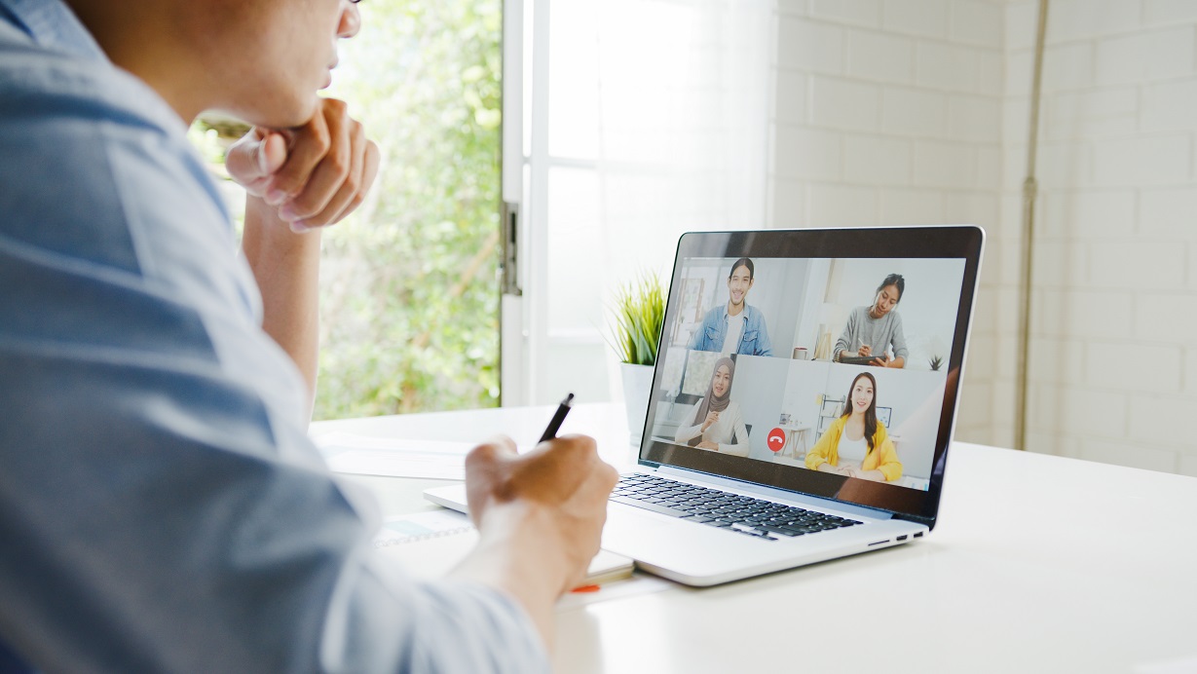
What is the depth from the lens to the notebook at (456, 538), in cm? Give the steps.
Edges: (382, 549), (631, 559)
Actual span parallel to the image plane ≈ 18.5 cm
Span in pixels = √((631 - 382)² + (559 - 549)²) = 249 px
Focal length ≈ 980 px
Depth = focal length · actual span / span in pixels = 980 · 18.5 / 249 = 72.8 cm
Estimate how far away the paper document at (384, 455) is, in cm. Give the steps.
Edges: (314, 440), (468, 453)
Actual span parallel to the image plane ≈ 17.8 cm
Span in pixels = √((468 - 314)² + (453 - 440)²) = 155 px
Depth = focal length · actual span / span in pixels = 980 · 17.8 / 155 = 112.5 cm
